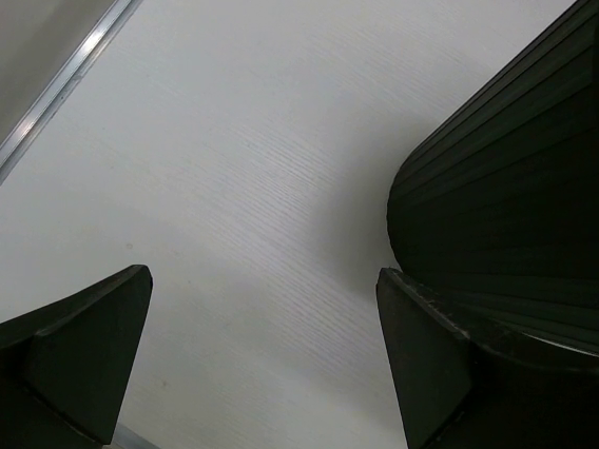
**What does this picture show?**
A pale, faintly grained flat surface with a metal strip along one edge, seen past dark gripper fingers and a large dark ribbed object on the right.

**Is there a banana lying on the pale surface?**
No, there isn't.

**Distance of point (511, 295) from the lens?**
Point (511, 295) sits about 23.4 cm away.

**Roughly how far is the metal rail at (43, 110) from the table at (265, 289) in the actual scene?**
26.1 cm or so.

